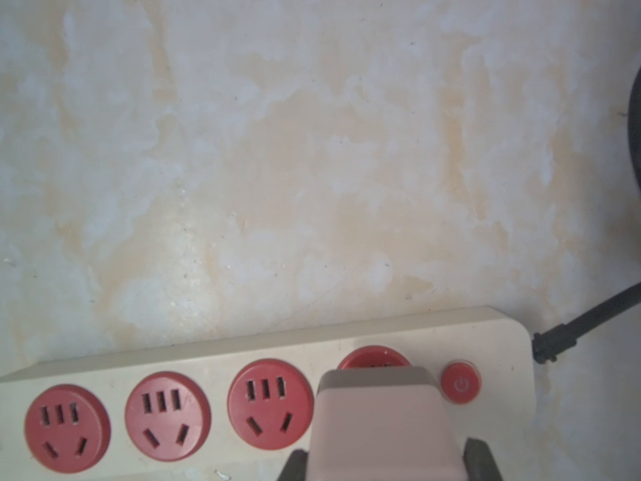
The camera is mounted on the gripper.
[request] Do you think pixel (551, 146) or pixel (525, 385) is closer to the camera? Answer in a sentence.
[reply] Pretty sure it's pixel (525, 385).
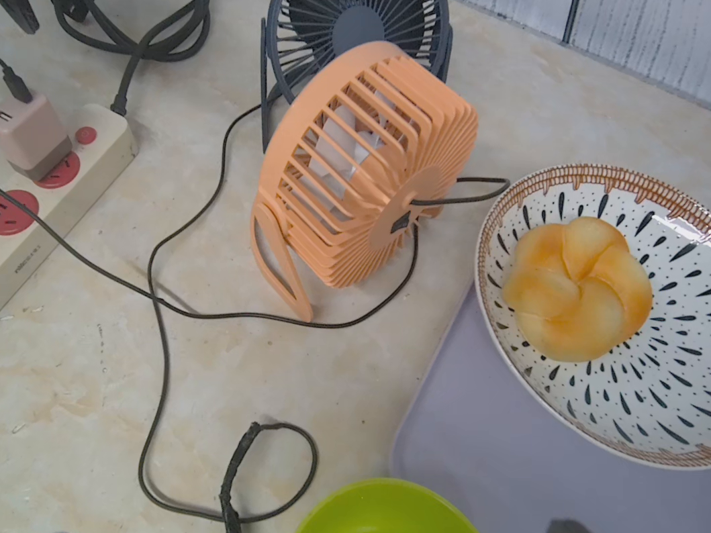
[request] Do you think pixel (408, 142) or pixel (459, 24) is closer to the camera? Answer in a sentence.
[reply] Pretty sure it's pixel (408, 142).
